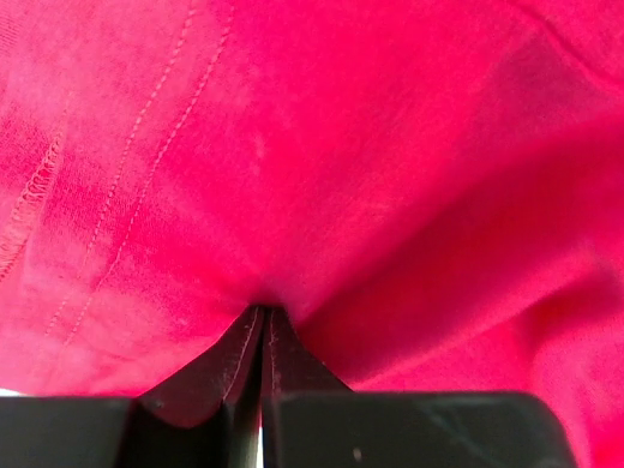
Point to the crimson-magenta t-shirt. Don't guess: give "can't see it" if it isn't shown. (324, 147)
